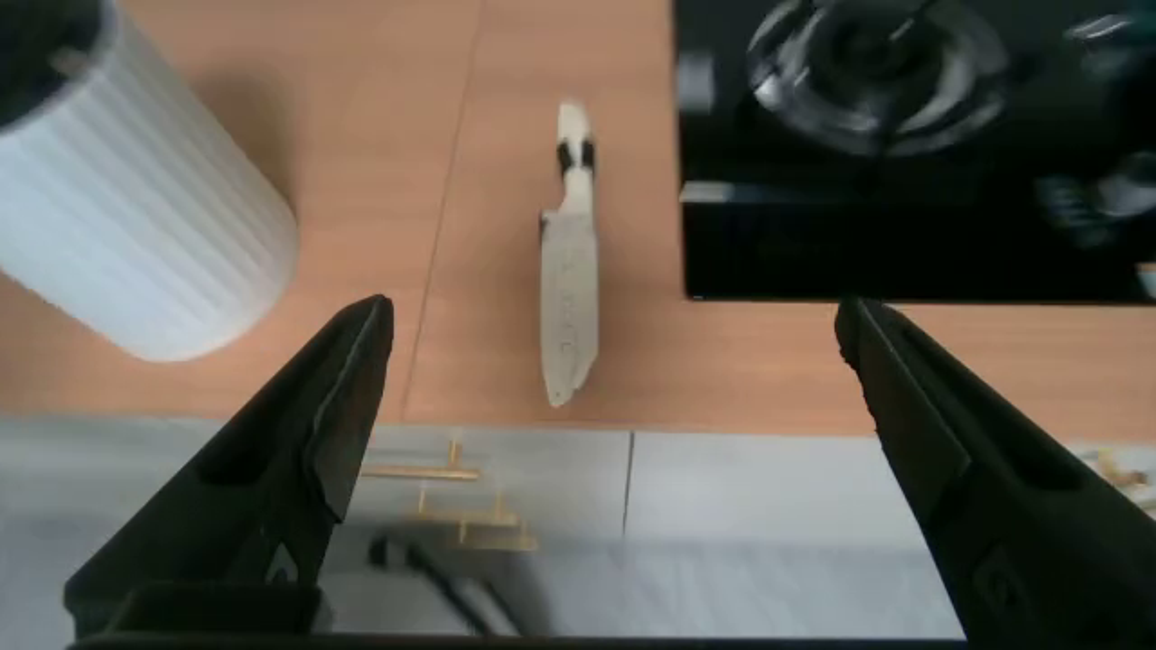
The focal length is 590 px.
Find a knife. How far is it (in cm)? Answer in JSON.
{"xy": [568, 222], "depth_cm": 42.6}
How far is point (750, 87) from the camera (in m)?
0.477
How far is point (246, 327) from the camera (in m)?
0.416
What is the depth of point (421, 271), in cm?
42.6
